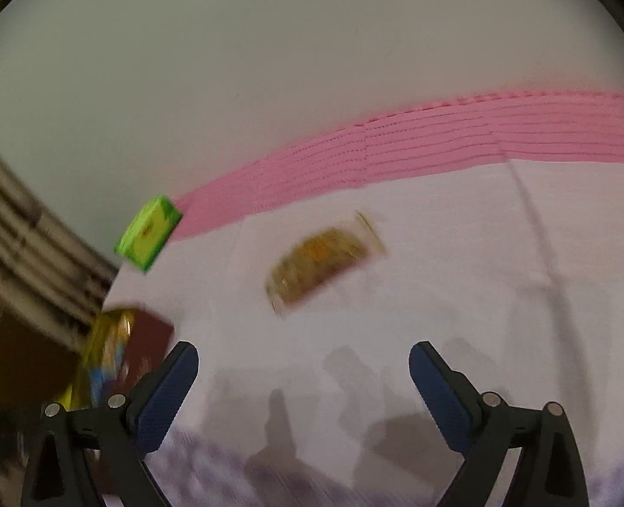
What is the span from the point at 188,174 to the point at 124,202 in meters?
0.267

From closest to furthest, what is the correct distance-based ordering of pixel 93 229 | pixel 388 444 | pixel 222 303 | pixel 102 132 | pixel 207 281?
pixel 388 444 → pixel 222 303 → pixel 207 281 → pixel 102 132 → pixel 93 229

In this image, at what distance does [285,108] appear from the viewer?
0.341m

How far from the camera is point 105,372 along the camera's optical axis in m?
0.261

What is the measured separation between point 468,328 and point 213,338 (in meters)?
0.211

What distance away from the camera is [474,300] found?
139mm

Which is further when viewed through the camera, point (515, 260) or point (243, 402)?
point (243, 402)

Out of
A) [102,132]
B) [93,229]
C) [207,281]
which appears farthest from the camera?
[93,229]

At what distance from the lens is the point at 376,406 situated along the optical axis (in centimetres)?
13.1

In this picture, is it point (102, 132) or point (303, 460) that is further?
point (102, 132)

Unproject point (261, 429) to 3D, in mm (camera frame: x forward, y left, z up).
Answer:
(150, 34, -121)

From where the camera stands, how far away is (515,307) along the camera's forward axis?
0.401 ft

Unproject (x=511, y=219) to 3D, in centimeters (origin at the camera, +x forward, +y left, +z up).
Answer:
(15.5, -14.8, 2.8)

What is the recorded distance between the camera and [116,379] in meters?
0.185

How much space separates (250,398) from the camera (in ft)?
0.557

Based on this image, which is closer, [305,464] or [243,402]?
[305,464]

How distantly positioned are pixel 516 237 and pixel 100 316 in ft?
1.685

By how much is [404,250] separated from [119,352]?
0.346 m

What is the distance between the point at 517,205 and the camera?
0.157 metres

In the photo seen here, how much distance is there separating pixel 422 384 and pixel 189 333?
0.236m

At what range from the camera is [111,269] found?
0.886 metres

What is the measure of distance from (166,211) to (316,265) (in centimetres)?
36.4

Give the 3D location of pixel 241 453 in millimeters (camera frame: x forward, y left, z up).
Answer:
(142, 49, -140)
